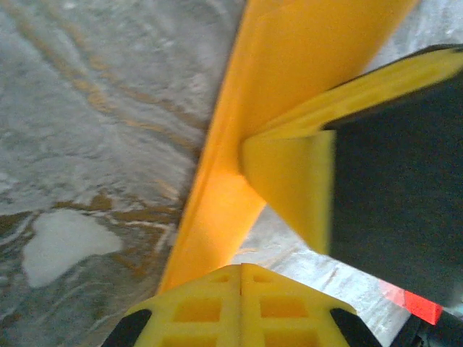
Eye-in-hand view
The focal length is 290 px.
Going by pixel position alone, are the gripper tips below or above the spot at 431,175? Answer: below
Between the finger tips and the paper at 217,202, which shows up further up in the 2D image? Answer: the paper at 217,202
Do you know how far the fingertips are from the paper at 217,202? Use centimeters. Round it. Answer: 3
